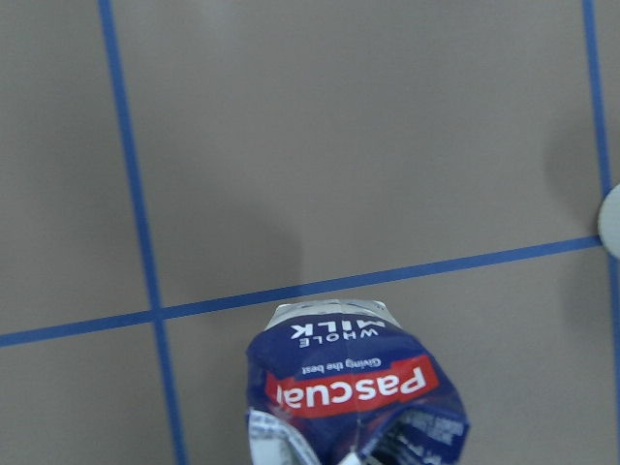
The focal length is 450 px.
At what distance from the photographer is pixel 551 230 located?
39.7cm

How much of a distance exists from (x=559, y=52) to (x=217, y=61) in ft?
0.949

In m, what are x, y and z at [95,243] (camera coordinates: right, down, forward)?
(-0.176, 0.007, 0.368)

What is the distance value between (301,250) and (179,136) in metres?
0.137

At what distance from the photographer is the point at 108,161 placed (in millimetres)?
364

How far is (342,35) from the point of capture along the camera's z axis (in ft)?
1.210

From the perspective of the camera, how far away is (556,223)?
39.7 centimetres

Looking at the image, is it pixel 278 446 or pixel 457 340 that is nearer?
pixel 278 446

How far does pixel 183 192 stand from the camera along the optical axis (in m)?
0.370

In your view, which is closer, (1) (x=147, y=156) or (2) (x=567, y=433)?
(1) (x=147, y=156)

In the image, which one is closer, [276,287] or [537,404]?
[276,287]

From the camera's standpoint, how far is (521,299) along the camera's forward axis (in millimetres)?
400

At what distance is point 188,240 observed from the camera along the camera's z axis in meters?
0.373

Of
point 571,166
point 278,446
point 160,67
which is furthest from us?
point 571,166

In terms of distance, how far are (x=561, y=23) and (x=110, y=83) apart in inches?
14.90

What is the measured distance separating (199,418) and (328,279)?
163 millimetres

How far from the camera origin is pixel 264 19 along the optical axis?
363mm

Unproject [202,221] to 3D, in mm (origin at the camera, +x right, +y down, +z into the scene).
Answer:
(-89, -11, 373)

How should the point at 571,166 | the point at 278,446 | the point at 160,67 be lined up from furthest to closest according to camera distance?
the point at 571,166 > the point at 160,67 > the point at 278,446

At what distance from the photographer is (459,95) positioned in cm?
38.0

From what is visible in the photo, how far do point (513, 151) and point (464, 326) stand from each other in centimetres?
15.8

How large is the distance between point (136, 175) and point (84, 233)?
2.49 inches

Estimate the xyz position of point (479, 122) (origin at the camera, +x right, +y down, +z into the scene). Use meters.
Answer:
(0.143, -0.096, 0.384)
